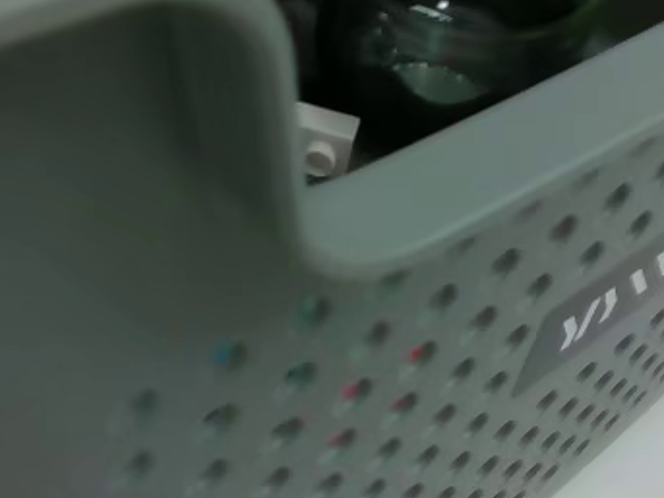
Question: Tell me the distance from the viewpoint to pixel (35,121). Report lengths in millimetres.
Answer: about 72 millimetres

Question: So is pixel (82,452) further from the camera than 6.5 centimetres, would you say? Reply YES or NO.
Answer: YES

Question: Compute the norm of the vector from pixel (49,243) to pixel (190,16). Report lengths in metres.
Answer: about 0.023 metres

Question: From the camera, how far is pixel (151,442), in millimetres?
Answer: about 111 millimetres

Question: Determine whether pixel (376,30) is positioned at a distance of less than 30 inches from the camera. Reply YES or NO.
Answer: YES

